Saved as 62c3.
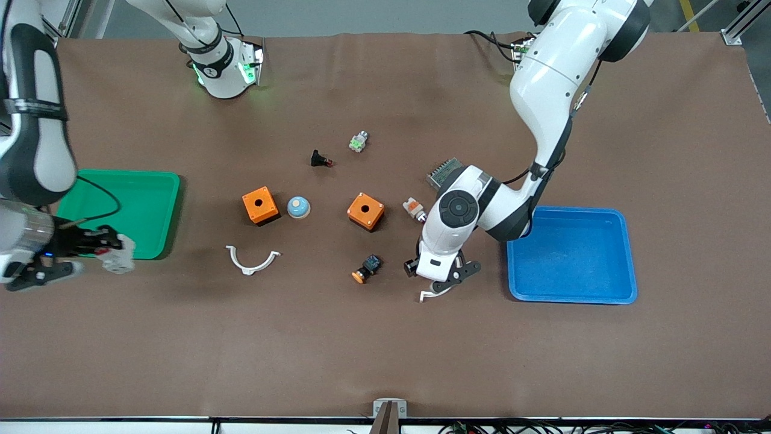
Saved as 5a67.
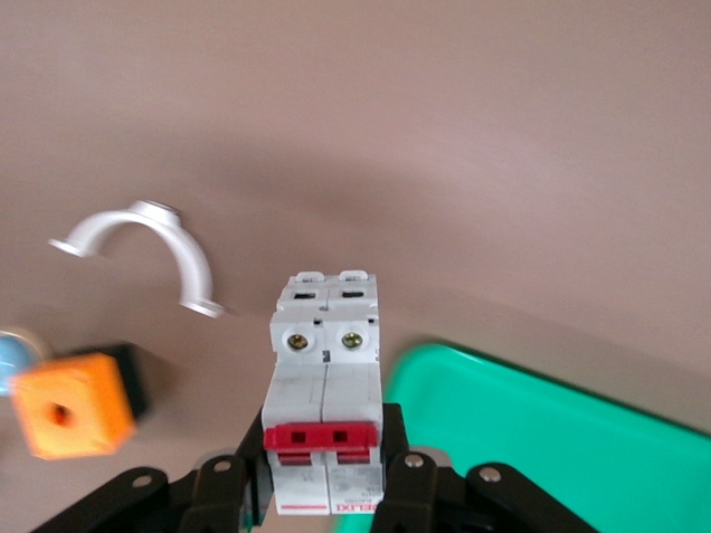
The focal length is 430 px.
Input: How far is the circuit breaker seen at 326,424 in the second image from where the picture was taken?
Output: 12.6 centimetres
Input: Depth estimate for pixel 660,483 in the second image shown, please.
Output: 37.3 centimetres
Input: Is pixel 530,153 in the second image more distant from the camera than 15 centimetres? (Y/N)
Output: Y
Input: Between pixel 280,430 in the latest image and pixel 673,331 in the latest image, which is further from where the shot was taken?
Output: Pixel 673,331 in the latest image
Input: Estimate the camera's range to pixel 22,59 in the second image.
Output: 36.8 centimetres
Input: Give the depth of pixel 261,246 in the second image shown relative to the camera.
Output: 37.6 centimetres
